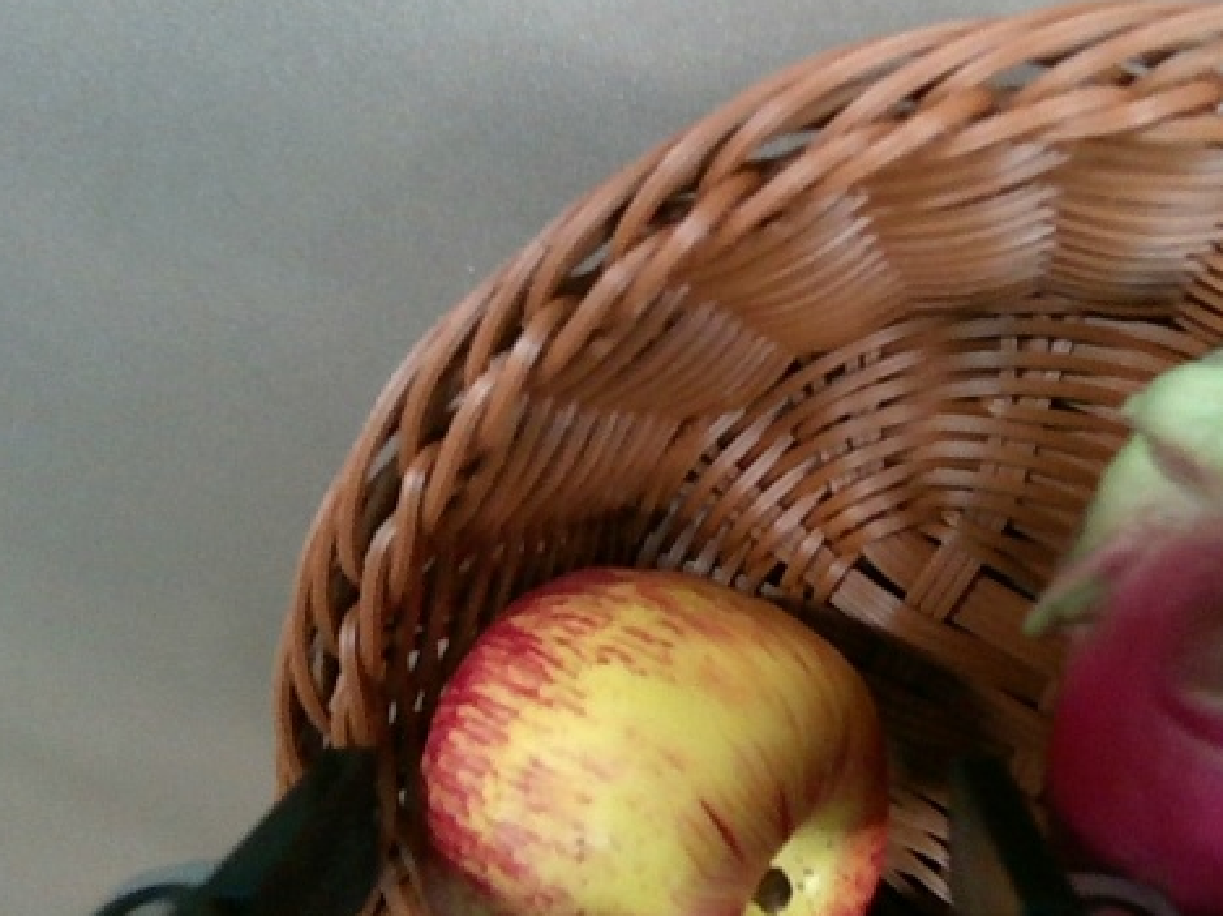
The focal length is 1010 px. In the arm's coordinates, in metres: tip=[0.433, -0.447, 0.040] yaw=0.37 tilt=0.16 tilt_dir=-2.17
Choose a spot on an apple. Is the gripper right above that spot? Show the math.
Apple: pixel (658, 765)
Going straight down, the gripper lands at: (664, 819)
Error right in the image ≈ 0.006 m
Error up in the image ≈ 0.028 m
Image right, in the arm's axes = (cos(yaw), sin(yaw)) = (cos(0.37), sin(0.37)) = (0.932, 0.362)
Image up, in the arm's axes = (-sin(yaw), cos(yaw)) = (-0.362, 0.932)
Move = error right · image right + error up · image up = 0.006 · (0.932, 0.362) + 0.028 · (-0.362, 0.932) = (-0.005, 0.028) m
Goal = tip + move = (0.433, -0.447) + (-0.005, 0.028) = (0.428, -0.419) m
Length of the move = √((-0.005)² + 0.028²) = 0.028 m
Lined up (within 0.02 m)? 0.028 ≥ 0.02, so no
